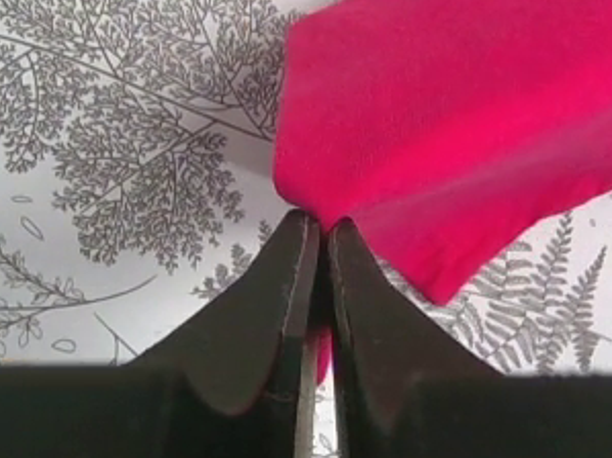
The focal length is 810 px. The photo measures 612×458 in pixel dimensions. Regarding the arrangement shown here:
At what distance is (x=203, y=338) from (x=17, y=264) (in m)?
0.184

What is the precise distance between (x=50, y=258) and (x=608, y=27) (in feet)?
0.613

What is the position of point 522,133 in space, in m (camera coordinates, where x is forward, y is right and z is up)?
(0.209, 0.057, 0.025)

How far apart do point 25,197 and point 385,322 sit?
0.614ft

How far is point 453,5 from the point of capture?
231 mm

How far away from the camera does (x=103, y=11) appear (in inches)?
9.93

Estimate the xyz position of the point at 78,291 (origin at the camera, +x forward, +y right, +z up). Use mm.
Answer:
(261, -72, -19)

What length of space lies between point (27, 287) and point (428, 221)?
0.426 ft

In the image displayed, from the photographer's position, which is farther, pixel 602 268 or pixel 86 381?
pixel 602 268

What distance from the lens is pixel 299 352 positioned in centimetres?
8.8

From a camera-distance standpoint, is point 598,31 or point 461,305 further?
point 461,305

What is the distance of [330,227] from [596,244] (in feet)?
0.645

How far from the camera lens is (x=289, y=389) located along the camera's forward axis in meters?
0.074

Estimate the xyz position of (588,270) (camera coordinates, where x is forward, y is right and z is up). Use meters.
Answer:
(0.310, 0.109, -0.016)

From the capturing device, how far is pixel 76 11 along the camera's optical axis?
250 millimetres

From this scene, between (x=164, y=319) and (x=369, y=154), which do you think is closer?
(x=369, y=154)

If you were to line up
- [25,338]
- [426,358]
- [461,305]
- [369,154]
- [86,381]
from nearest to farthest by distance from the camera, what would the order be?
[86,381], [426,358], [369,154], [25,338], [461,305]

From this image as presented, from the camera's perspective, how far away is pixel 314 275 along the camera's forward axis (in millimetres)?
116

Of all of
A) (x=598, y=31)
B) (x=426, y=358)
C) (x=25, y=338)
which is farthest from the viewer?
(x=25, y=338)

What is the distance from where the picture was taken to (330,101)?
19.4 centimetres

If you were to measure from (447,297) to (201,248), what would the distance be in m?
0.088

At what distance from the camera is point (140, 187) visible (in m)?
0.262

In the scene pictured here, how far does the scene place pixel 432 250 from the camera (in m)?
0.279
